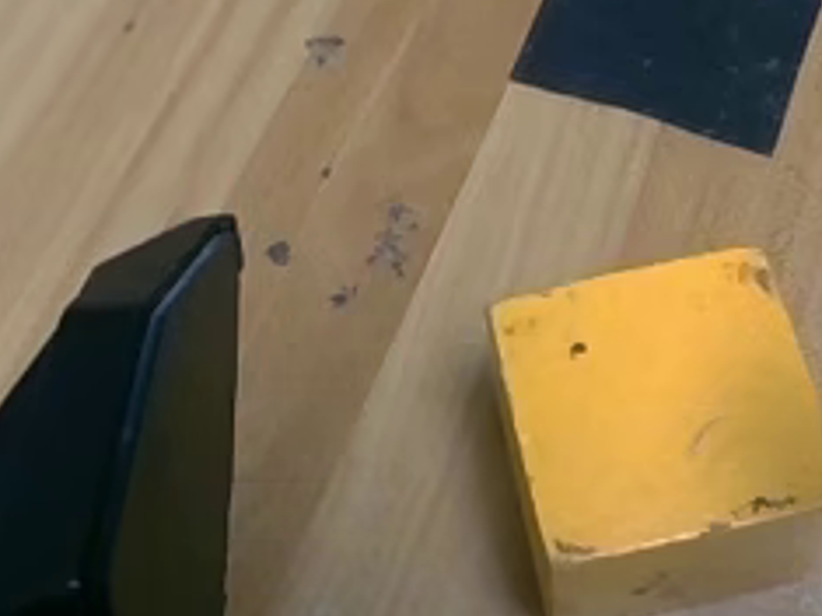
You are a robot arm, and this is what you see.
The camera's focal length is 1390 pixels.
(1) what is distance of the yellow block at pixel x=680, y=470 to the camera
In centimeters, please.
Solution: About 18.1 centimeters from the camera.
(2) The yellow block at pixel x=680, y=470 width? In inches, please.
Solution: The yellow block at pixel x=680, y=470: about 1.6 inches.
